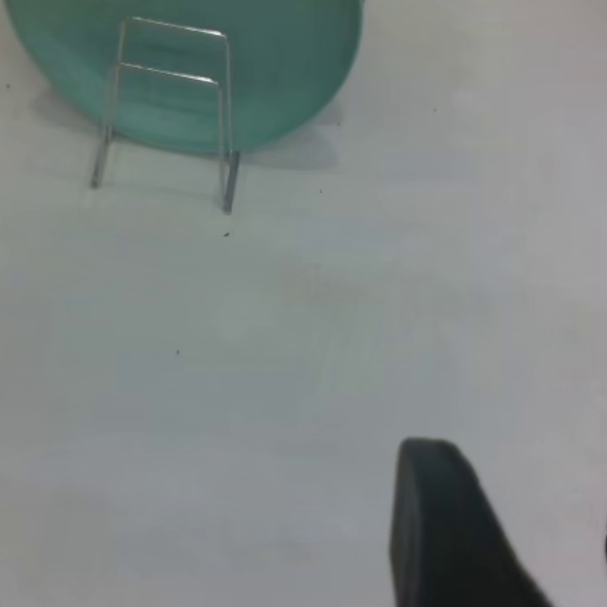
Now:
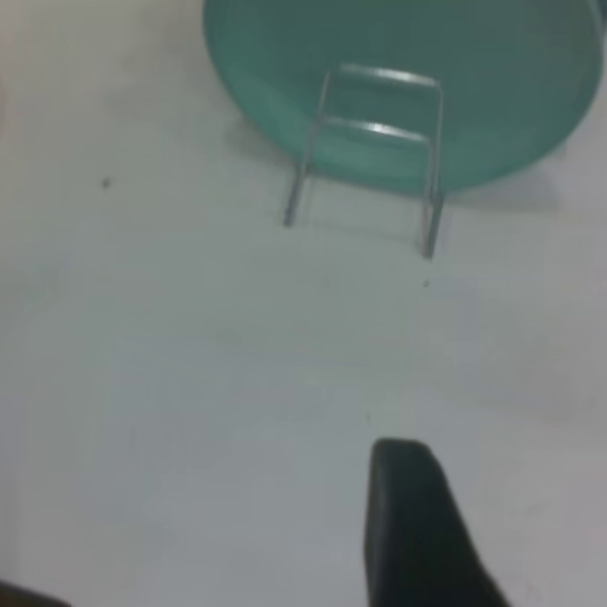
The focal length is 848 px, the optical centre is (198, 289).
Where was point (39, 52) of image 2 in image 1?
out of view
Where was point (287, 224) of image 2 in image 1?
[94, 186]
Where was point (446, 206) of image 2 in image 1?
[242, 165]
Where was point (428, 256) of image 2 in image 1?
[227, 210]
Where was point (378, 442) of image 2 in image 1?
[189, 378]
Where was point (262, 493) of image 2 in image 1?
[78, 435]
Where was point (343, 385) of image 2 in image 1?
[154, 329]
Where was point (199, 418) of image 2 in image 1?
[12, 371]
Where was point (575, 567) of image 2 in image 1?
[371, 473]
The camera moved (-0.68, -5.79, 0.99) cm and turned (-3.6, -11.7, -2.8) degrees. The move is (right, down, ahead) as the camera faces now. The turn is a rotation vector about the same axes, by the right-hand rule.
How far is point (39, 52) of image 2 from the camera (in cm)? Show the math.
Same point in image 1: out of view, so can't triangulate
Estimated depth ~ 59.7 cm
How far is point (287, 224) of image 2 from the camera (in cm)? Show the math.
Same point in image 1: (94, 186)
Lens distortion: small
Corrected for the turn = (94, 186) rotated by (3.6, 11.7, 2.8) degrees = (274, 131)
Shift in y = 131 - 224 = -93 px
Pixels from centre = 131 - 289 = -158 px
Depth = (focal length * move down - pixels from centre * move ahead) / shift = (848 * (-5.79) - (-158) * 0.99) / (-93) = (-4909.92 - (-156.42)) / (-93) = -4753.5 / (-93) = 51.1 cm
